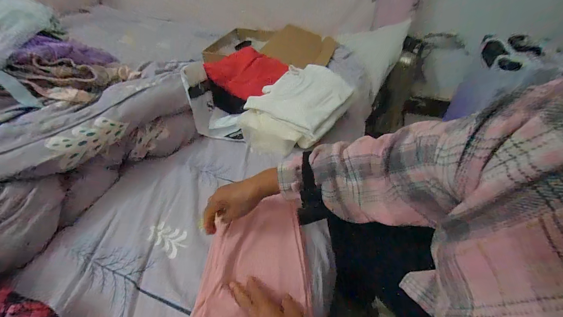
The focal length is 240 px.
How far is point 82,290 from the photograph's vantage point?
43.8 centimetres

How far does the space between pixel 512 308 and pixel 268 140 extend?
1.889 feet

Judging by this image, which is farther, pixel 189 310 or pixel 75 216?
pixel 75 216

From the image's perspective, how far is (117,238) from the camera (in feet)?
1.720

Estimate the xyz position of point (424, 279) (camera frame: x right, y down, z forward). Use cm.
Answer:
(24.6, 20.9, 41.4)

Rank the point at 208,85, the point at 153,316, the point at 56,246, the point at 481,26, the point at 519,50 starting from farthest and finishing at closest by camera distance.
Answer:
the point at 481,26 → the point at 519,50 → the point at 208,85 → the point at 56,246 → the point at 153,316

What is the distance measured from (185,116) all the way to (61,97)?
0.288m

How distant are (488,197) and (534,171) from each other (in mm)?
45

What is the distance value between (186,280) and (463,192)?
467 mm

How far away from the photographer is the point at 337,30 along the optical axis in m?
1.374

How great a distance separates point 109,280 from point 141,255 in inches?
2.58

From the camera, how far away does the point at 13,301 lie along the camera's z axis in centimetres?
35.2

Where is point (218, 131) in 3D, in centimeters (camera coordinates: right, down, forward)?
(-20.0, -8.7, 76.7)

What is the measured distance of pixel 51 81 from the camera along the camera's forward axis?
1.962ft

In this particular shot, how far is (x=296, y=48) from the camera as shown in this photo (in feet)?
5.046

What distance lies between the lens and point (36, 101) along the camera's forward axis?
0.565 meters

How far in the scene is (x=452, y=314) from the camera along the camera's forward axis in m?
0.245

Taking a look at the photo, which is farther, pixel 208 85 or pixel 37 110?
pixel 208 85

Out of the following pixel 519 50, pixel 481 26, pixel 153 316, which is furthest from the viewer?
pixel 481 26

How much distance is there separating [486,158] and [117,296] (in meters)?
0.581

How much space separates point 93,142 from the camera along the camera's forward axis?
527mm

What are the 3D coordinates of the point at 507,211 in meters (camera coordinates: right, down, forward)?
(0.212, 0.050, 0.226)

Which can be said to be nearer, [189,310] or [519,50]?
[189,310]
